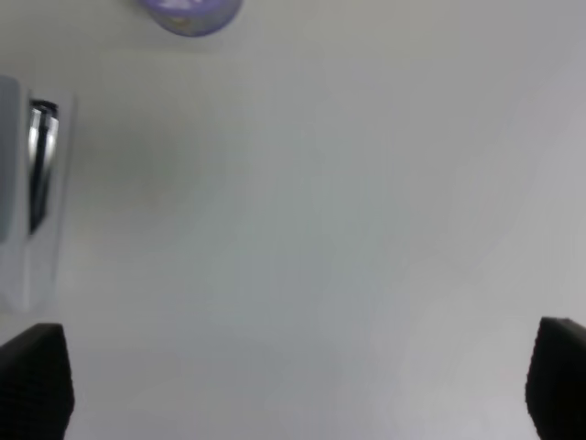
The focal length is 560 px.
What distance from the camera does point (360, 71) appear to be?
0.36 meters

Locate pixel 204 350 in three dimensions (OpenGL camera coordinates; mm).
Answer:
(-57, -81, -350)

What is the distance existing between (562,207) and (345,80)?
16.3 centimetres

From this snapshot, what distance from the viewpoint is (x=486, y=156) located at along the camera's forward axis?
36.5 centimetres

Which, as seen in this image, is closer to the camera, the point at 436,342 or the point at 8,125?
the point at 8,125

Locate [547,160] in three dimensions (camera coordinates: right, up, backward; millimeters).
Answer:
(164, 39, -366)

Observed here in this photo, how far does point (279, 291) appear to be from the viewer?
0.35 m

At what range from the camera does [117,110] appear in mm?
358

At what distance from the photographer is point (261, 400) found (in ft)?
1.15

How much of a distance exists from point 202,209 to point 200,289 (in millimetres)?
51

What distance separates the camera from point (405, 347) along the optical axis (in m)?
0.35

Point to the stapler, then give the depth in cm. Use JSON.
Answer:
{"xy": [33, 197], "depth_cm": 30.4}

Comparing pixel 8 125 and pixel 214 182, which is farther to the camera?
pixel 214 182

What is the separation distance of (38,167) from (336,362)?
0.687ft

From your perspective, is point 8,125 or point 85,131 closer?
point 8,125

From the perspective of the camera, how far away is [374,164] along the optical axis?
0.36 m

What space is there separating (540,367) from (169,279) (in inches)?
10.54

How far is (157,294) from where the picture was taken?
0.35 metres
